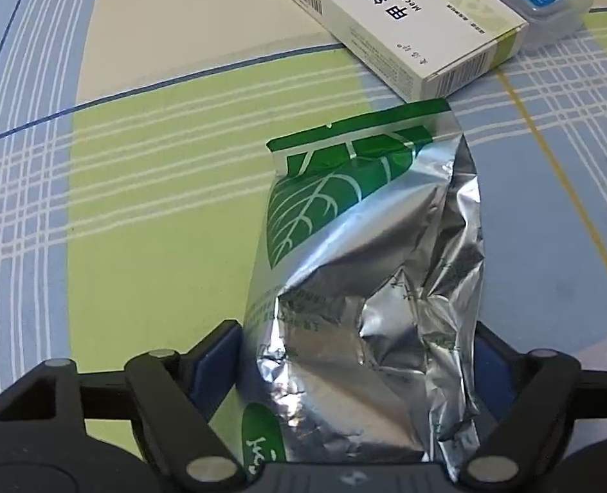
> I need the depth offset of the point at column 232, row 297 relative to the foil pouch seen at column 369, row 256, please. Give it in centimeters.
4.7 centimeters.
> Which is the more faraway one, the point at column 471, row 340 or the point at column 604, row 299?
The point at column 604, row 299.
> distance camera the point at column 517, row 315
Give it in centimeters.
16.3 centimeters.
> Estimate the camera's range to the point at column 278, row 419. Give it in centimeters.
11.4 centimeters.
